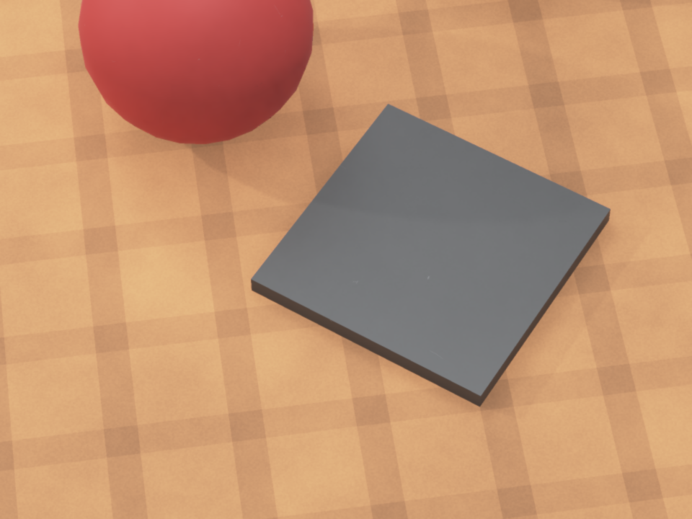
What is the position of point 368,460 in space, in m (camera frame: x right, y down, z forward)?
(0.007, 0.060, 0.748)

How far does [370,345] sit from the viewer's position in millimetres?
769

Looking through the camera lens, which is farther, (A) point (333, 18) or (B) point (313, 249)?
(A) point (333, 18)

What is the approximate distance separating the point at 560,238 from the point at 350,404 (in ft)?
0.288

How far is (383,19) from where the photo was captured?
0.850m

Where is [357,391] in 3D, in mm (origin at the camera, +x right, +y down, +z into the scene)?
(3, 40, 763)

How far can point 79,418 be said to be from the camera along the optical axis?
75.8 cm

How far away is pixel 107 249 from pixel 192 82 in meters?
0.063

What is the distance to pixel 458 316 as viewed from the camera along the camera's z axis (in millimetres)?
771

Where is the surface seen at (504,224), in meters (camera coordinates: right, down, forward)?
(0.050, -0.011, 0.791)

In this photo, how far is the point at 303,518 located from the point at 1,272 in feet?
0.431

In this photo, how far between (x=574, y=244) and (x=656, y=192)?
0.126 feet

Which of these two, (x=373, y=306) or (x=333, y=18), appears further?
(x=333, y=18)

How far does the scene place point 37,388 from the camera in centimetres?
76.4

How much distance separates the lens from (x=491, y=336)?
767mm

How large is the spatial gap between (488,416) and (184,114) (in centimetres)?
13.3

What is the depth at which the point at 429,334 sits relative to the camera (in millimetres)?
767

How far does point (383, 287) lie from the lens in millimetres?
778

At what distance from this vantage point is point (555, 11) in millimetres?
852

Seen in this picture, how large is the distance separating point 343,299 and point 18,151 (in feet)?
0.407
